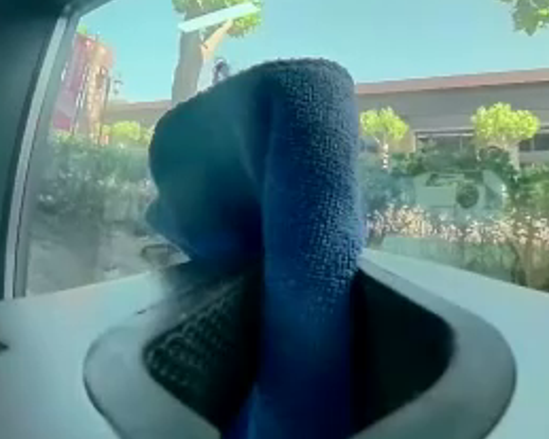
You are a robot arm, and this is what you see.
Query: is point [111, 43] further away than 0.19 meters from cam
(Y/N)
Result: Y.
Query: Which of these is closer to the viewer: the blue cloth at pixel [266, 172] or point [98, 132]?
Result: the blue cloth at pixel [266, 172]
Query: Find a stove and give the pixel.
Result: No stove in view, so I can't say.
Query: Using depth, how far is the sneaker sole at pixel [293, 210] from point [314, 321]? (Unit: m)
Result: I can't answer that: there isn't a sneaker sole in the photo.
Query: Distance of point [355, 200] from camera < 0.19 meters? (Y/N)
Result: Y.
